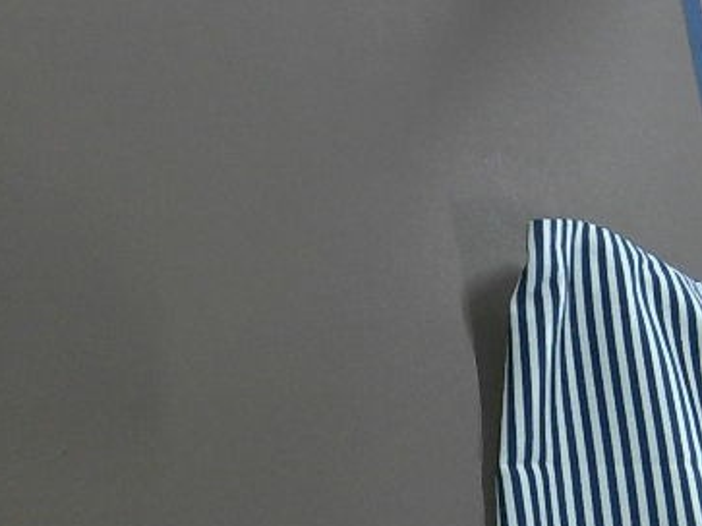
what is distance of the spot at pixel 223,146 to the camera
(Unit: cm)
Somewhere near 33.6 cm.
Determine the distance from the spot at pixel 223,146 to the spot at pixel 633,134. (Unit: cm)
About 17.2 cm, straight-line.
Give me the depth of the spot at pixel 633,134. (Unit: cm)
Depth: 37.7 cm.
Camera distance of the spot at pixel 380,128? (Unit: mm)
Roughly 353 mm from the viewpoint.
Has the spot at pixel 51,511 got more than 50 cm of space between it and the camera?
No
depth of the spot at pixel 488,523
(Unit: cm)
About 31.2 cm.
